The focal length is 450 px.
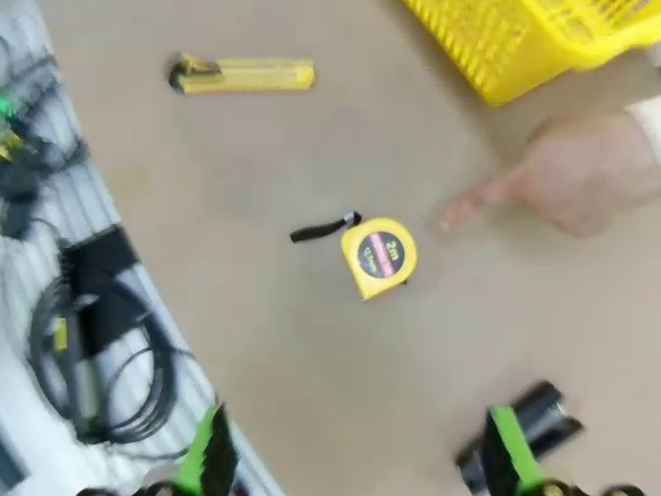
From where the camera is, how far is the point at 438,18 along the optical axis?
0.36 metres

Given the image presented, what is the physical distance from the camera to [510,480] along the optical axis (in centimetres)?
9.4

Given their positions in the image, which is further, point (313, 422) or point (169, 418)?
point (169, 418)

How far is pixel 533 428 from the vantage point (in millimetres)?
348

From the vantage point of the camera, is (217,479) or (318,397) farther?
(318,397)

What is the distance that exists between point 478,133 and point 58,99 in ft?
1.90

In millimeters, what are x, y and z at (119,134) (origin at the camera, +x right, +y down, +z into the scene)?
(-210, -114, 410)

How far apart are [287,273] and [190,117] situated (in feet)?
0.58

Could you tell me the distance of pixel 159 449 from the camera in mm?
519

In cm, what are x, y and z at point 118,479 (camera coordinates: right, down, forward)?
(-29.1, 30.6, 51.0)

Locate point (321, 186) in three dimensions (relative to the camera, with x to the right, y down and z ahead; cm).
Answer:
(-0.8, -5.5, 39.8)

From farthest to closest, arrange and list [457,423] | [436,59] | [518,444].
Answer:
[436,59], [457,423], [518,444]

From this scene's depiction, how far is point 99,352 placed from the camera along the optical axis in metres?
0.52

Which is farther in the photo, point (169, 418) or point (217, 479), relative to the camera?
point (169, 418)

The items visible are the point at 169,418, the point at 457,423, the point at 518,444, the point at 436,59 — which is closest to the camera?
the point at 518,444

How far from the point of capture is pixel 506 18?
0.26 meters

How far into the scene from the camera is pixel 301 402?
382mm

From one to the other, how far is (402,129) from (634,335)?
30.7 cm

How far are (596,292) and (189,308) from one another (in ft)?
1.25

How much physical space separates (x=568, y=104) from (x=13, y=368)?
78.6 centimetres

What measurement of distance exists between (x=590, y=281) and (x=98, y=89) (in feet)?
1.74

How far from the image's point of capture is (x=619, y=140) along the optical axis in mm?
230

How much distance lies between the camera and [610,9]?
0.37m
